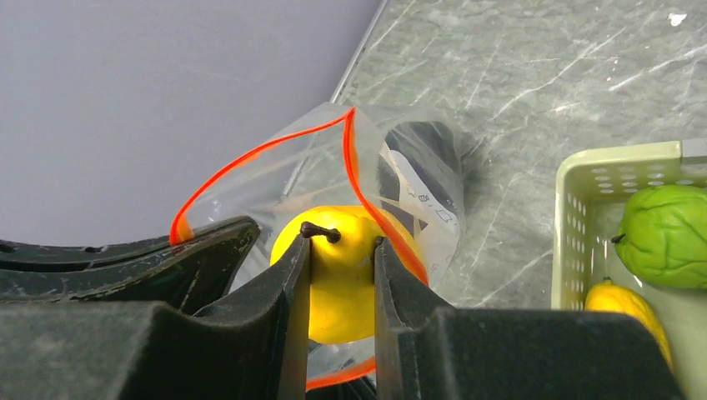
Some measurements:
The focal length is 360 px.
> farther from camera: the pale green basket at (571, 217) than the yellow pear-shaped toy fruit at (342, 283)? (Y/N)
Y
> Determine whether the green pepper at (667, 233) is located at a distance greater than 10 centimetres from the camera. (Y/N)
Y
> depth from camera for the spot at pixel (225, 98)
48.6 centimetres
> From where this photo was taken, how far away is the spot at pixel (454, 17)?
43.0 centimetres
> Depth reading at the spot at pixel (570, 297)?
24.5 centimetres
